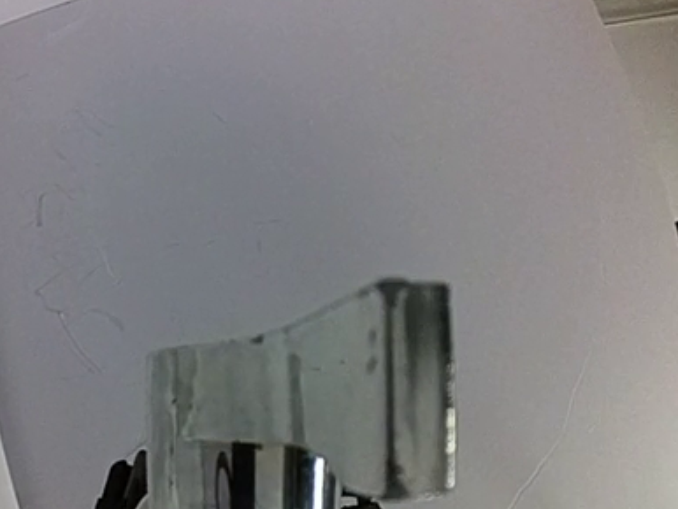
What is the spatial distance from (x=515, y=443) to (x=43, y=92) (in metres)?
0.796

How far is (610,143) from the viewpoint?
0.785m

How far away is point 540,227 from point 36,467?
73.4 centimetres

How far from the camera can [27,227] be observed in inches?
28.24

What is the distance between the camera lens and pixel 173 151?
2.454ft

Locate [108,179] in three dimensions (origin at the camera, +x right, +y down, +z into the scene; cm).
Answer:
(-30.0, -9.9, 73.7)

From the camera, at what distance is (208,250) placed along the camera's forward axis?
736 millimetres

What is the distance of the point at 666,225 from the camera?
77.6 cm

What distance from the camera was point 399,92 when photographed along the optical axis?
2.547 feet

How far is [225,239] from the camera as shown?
73.9 centimetres

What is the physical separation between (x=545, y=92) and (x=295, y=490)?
0.816 metres

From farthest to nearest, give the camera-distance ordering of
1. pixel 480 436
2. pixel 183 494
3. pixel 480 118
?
pixel 480 118 > pixel 480 436 > pixel 183 494

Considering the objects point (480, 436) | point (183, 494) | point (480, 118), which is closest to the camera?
point (183, 494)

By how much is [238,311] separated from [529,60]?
52.9 cm

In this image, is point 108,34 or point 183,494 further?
point 108,34

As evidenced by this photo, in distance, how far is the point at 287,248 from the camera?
2.437 ft

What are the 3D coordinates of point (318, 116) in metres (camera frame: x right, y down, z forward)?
(-0.024, -0.179, 0.766)

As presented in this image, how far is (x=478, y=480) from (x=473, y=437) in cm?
5.7

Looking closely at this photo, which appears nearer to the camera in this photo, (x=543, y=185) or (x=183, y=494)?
(x=183, y=494)

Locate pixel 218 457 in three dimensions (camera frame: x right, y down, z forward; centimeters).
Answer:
(-1.5, 2.6, 7.2)

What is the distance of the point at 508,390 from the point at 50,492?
2.003ft

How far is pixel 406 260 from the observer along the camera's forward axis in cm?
75.0

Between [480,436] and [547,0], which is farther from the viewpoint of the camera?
[547,0]
